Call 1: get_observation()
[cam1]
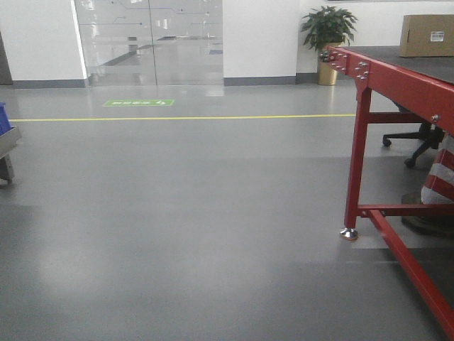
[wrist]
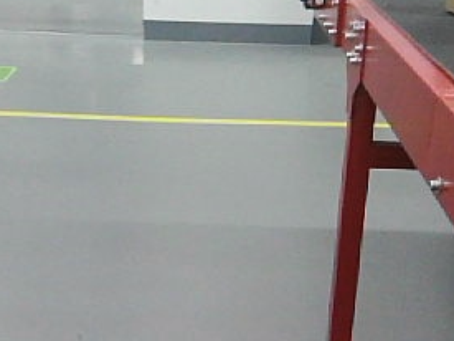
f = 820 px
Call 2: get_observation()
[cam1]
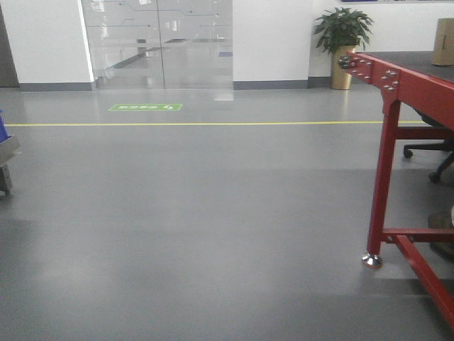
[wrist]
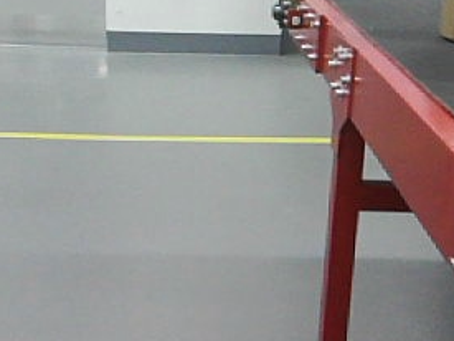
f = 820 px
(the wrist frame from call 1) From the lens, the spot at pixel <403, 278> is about 205 cm away.
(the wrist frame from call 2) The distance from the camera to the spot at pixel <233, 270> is 208 cm.
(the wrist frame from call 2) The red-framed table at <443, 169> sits 75 cm from the camera.
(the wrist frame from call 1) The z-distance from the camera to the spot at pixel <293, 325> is 182 cm.
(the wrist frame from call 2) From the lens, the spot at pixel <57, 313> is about 185 cm away.
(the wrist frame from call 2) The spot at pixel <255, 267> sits 210 cm from the camera.
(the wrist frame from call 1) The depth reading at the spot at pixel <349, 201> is 136 cm.
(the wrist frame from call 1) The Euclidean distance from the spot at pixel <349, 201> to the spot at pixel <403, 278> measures 76 cm.
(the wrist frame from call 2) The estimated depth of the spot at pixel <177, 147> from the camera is 292 cm.
